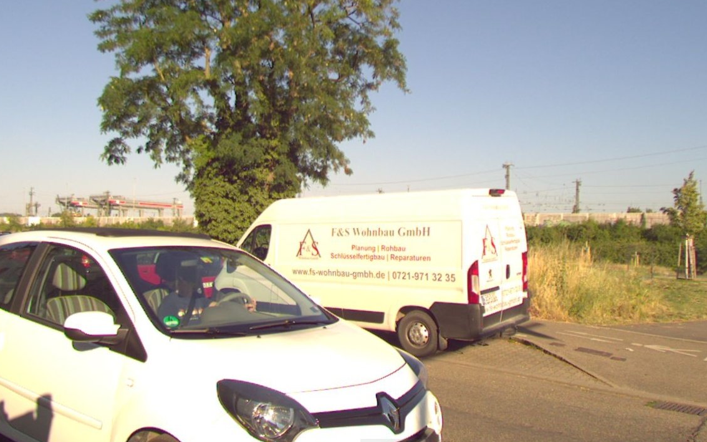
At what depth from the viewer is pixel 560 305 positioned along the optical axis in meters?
13.1

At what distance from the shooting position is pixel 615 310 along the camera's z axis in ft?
46.1

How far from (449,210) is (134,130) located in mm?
15787

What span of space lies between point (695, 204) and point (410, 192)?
2974cm

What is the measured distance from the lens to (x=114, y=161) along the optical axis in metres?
21.8

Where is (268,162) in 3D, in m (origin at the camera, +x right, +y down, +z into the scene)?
(-2.98, -1.98, 21.38)

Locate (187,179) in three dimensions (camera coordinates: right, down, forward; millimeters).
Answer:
(-6892, -1695, 25311)

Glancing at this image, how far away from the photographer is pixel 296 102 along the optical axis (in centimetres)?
2028

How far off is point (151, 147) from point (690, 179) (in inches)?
1095

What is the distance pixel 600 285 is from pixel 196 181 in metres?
13.6

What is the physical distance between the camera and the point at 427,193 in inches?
369

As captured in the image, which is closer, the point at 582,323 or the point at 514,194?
the point at 514,194

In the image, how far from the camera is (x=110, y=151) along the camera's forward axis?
69.7 ft

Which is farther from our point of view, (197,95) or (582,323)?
(197,95)

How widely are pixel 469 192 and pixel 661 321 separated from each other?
724 centimetres

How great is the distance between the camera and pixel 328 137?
21.4 metres

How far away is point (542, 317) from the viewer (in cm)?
1287

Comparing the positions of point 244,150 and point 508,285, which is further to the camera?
point 244,150

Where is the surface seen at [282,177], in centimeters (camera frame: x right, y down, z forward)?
(-241, -143, 2087)

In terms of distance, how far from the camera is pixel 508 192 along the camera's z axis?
9.98 metres

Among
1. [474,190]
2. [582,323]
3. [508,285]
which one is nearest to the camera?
[474,190]

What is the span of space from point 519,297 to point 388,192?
2584 millimetres

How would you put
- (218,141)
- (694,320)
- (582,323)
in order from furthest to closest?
(218,141)
(694,320)
(582,323)
